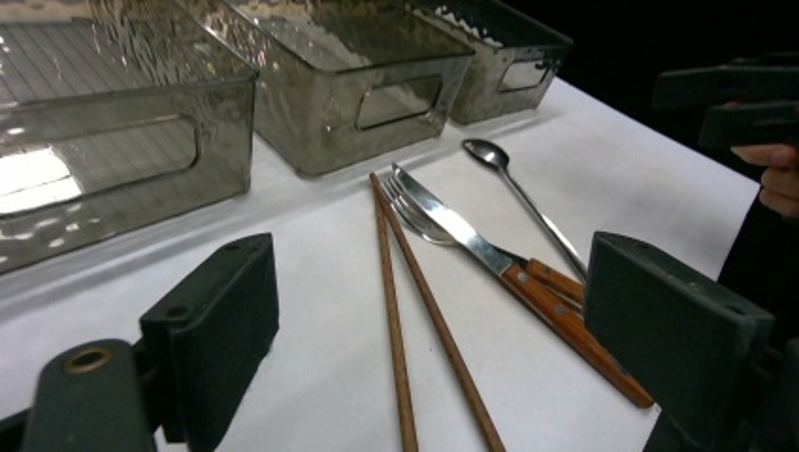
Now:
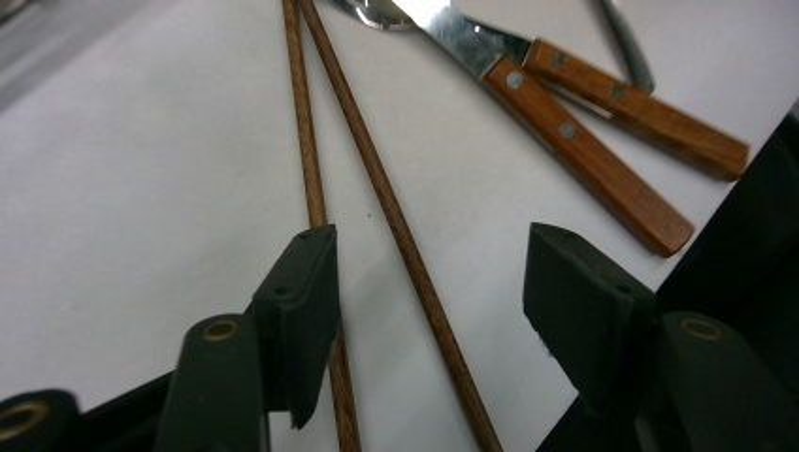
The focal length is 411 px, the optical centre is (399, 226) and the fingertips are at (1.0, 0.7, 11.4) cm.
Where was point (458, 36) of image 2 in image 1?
[484, 251]
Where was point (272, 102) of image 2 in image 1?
[367, 269]
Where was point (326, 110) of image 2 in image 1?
[403, 280]
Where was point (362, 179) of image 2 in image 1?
[426, 324]
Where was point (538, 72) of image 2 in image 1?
[535, 276]
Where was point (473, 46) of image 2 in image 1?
[494, 257]
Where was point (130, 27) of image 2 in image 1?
[283, 218]
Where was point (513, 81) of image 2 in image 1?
[521, 277]
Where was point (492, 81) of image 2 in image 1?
[508, 277]
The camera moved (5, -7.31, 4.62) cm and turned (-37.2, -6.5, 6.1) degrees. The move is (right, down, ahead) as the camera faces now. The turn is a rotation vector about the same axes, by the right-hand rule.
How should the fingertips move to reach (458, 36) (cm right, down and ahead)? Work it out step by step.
Match in image 1: (484, 251)
Lens distortion: small
Without the rotation = (484, 251) rotated by (37.2, 6.5, -6.1) degrees = (545, -69)
Shift in y = -69 - 36 = -105 px
Pixels from centre = -69 - 226 = -295 px
Depth = (focal length * move down - pixels from centre * move ahead) / shift = (411 * (-7.31) - (-295) * 4.62) / (-105) = (-3004.41 - (-1362.9)) / (-105) = -1641.51 / (-105) = 15.6 cm
Right of the camera = (x - centre x) * depth / focal length = (458 - 399) * 15.6 / 411 = 2.2 cm
Down from the camera = (y - centre y) * depth / focal length = (36 - 226) * 15.6 / 411 = -7.2 cm
From the fingertips = (right, down, depth) - fingertips = (2.2, -7.2, 15.6) - (1.0, 0.7, 11.4) = (1.2, -7.9, 4.2) cm
If I closed now, would that point be between the fingertips? no
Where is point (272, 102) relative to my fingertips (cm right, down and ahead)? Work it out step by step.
Match in image 1: (367, 269)
Lens distortion: small
Without the rotation = (367, 269) rotated by (37.2, 6.5, -6.1) degrees = (403, -21)
Shift in x = 403 - 272 = 131 px
Pixels from centre = 403 - 399 = 4 px
Depth = (focal length * move right - pixels from centre * move ahead) / shift = (411 * 5 - 4 * 4.62) / 131 = (2055 - 18.48) / 131 = 2036.52 / 131 = 15.5 cm
Right of the camera = (x - centre x) * depth / focal length = (272 - 399) * 15.5 / 411 = -4.8 cm
Down from the camera = (y - centre y) * depth / focal length = (102 - 226) * 15.5 / 411 = -4.7 cm
From the fingertips = (right, down, depth) - fingertips = (-4.8, -4.7, 15.5) - (1.0, 0.7, 11.4) = (-5.8, -5.4, 4.1) cm
If I closed now, would that point be between the fingertips? no
